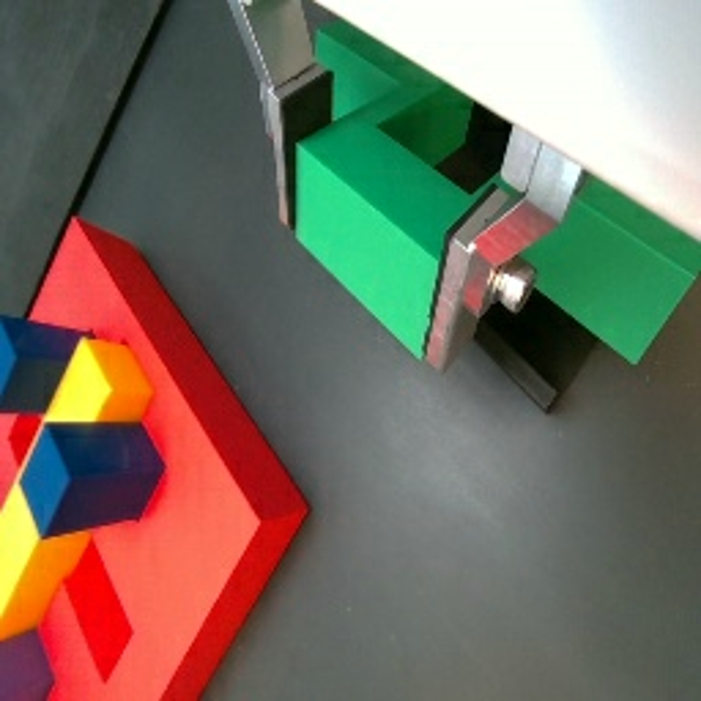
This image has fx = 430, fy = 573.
Please report the distance between the lens and the surface at (357, 565). Use cm. Reply in plain English. Its depth is about 24.8 centimeters.
please estimate depth for the surface at (299, 480)
Use cm. Reply in plain English. Looks like 27.0 centimeters.
depth check: the surface at (124, 664) vs the surface at (34, 113), which is farther
Reply in plain English. Looks like the surface at (34, 113).
Of the two, the surface at (338, 346) and the surface at (551, 573), which one is farther back? Reply in plain English. The surface at (338, 346) is the more distant one.
At what distance from the camera does the surface at (223, 266) appear (cm)? Reply in plain English. Close to 31.5 centimeters.
